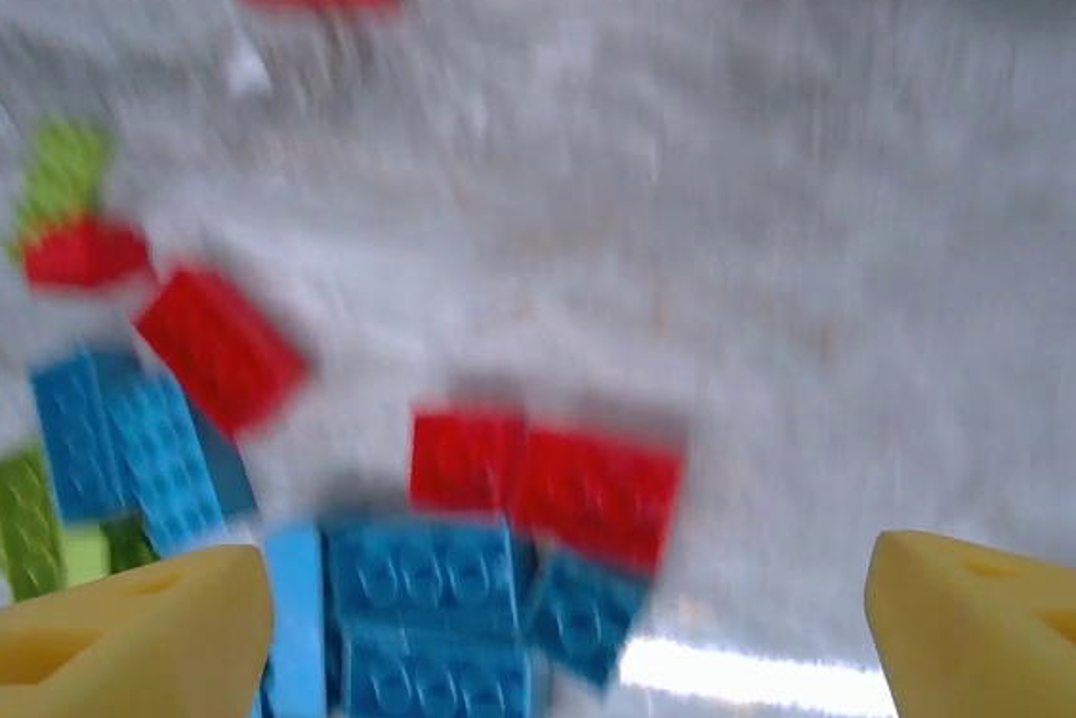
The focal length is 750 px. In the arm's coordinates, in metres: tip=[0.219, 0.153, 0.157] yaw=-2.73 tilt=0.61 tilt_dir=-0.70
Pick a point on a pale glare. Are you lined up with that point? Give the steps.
Pale glare: at (748, 675)
Where the gripper would land if lowered vertically: (707, 447)
Error right in the image: about 0.010 m
Error up in the image: about -0.070 m
Image right, in the arm's axes = (cos(yaw), sin(yaw)) = (cos(-2.73), sin(-2.73)) = (-0.916, -0.400)
Image up, in the arm's axes = (-sin(yaw), cos(yaw)) = (0.400, -0.916)
Move = error right * image right + error up * image up = 0.010 * (-0.916, -0.400) + (-0.070) * (0.400, -0.916) = (-0.037, 0.060) m
New position = tip + move = (0.219, 0.153) + (-0.037, 0.060) = (0.182, 0.213) m
Length of the move = sqrt((-0.037)^2 + 0.060^2) = 0.070 m
Lined up (within 0.02 m)? 0.070 >= 0.02, so no
